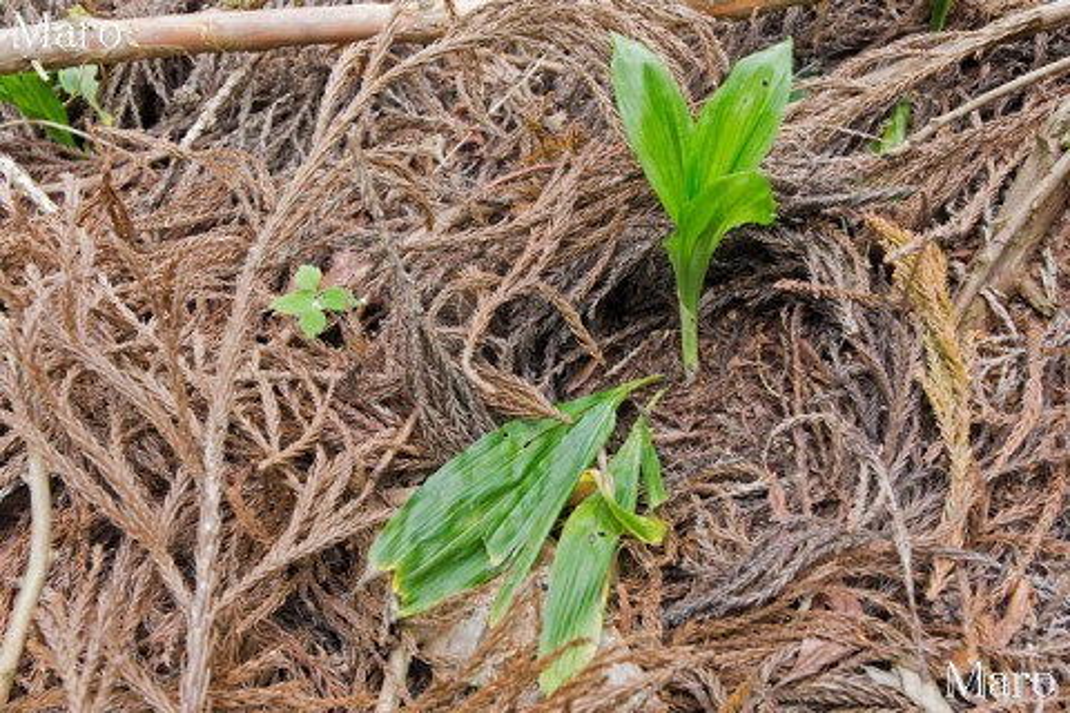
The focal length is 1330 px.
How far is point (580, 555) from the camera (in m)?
0.629
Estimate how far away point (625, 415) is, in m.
0.707
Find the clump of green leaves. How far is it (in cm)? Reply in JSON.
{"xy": [701, 154], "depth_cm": 67.6}
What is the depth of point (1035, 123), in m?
0.755
